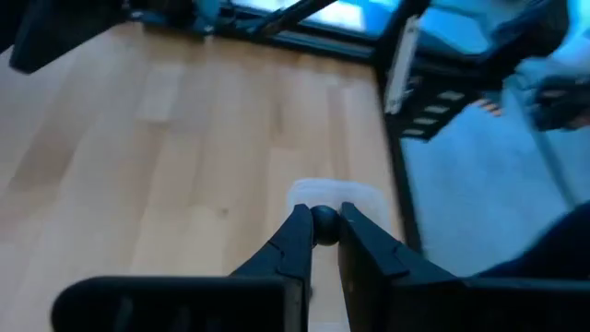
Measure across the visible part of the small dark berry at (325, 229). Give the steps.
Physical span: about 1.3 cm
Edge pixels: (325, 206), (325, 245)
Apparent span = 245 - 206 = 39 px
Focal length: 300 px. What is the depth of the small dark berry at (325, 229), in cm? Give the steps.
Depth = focal length * physical span / apparent span = 300 * 1.3 / 39 = 10.0 cm
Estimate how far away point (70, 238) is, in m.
0.307
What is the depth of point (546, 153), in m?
1.630
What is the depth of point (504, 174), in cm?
148.4
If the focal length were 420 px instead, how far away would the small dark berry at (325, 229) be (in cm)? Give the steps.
Depth = focal length * physical span / apparent span = 420 * 1.3 / 39 = 14.0 cm
